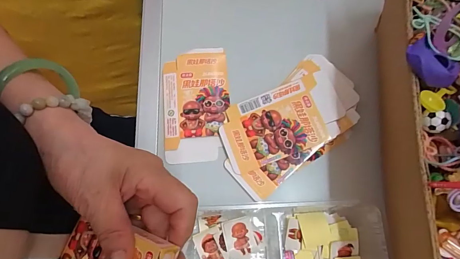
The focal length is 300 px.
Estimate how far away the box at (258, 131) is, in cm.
36.4
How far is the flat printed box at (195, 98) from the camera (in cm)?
38.3
